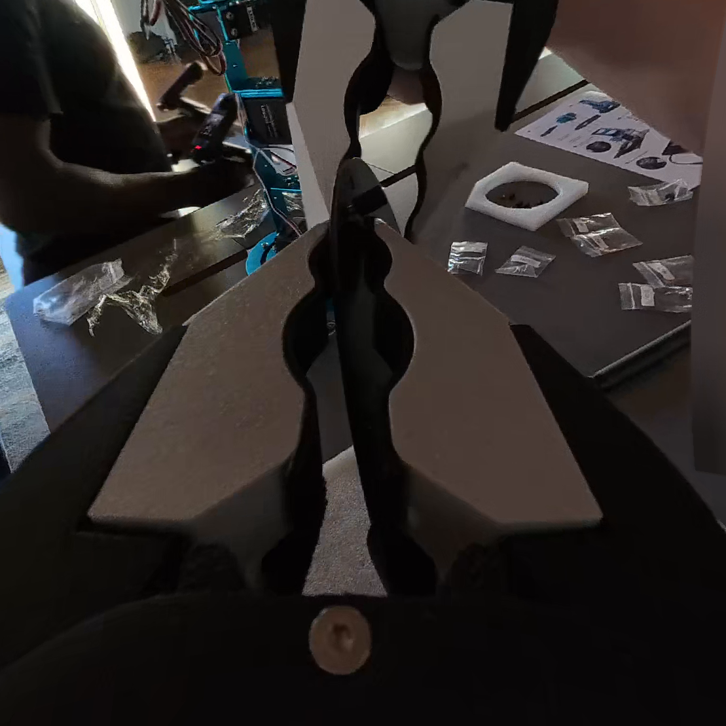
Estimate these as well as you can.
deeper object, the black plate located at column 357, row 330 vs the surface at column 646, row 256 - The surface at column 646, row 256.
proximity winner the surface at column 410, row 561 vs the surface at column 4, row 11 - The surface at column 410, row 561.
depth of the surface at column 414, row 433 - 78 mm.
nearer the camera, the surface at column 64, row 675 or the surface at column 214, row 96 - The surface at column 64, row 675.
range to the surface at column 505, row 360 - 89 mm.
